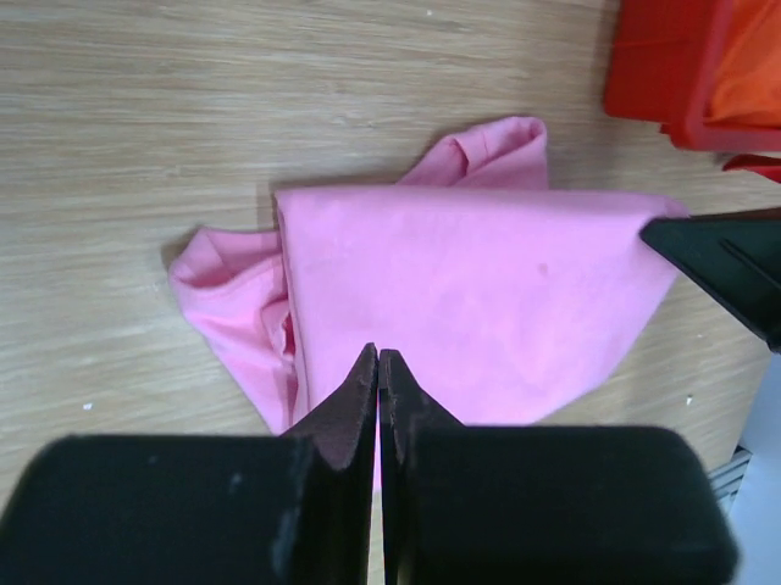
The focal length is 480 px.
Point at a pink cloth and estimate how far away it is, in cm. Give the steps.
Pixel: (514, 289)
Opposite edges: (227, 367), (686, 213)
Span in pixels = √((686 - 227)² + (367 - 213)²) = 484 px
Actual span ≈ 27.0 cm
Depth = focal length · actual span / span in pixels = 480 · 27.0 / 484 = 26.8 cm
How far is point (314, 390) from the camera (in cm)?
26.7
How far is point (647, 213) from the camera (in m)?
0.265
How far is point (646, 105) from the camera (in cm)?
29.9
